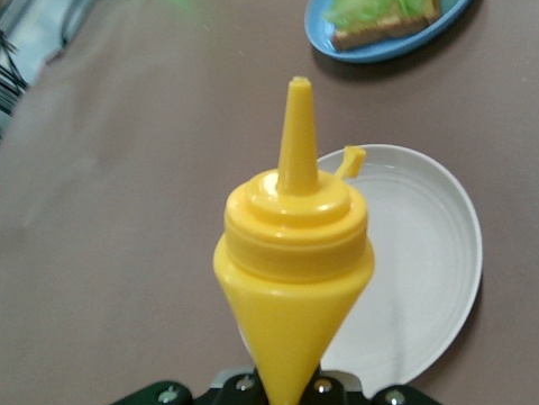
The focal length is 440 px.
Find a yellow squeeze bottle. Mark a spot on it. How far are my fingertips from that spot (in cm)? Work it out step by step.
Where the fingertips would meet: at (296, 353), depth ~ 16.4 cm
Yellow squeeze bottle: at (293, 261), depth ~ 11.3 cm
Ahead = object depth - fingertip depth = 11.3 - 16.4 = -5.1 cm
Right of the fingertips ~ 0.3 cm
Down from the fingertips ~ -4.3 cm
Total distance = sqrt(ahead**2 + right**2 + down**2) = sqrt((-5.1)**2 + 0.3**2 + (-4.3)**2) = 6.7 cm
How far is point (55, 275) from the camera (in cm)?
53.1
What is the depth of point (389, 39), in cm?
44.2
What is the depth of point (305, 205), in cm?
11.6
